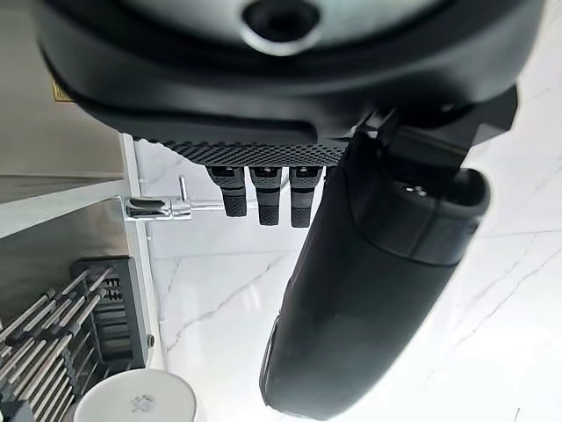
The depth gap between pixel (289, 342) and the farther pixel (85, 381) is 11.5 in.
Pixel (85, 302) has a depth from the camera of 12.0 in.
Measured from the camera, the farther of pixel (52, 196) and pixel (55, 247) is pixel (55, 247).
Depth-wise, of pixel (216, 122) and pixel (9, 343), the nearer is pixel (216, 122).
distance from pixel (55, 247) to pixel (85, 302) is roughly 6.2 in
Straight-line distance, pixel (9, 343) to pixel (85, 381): 7.6 in.
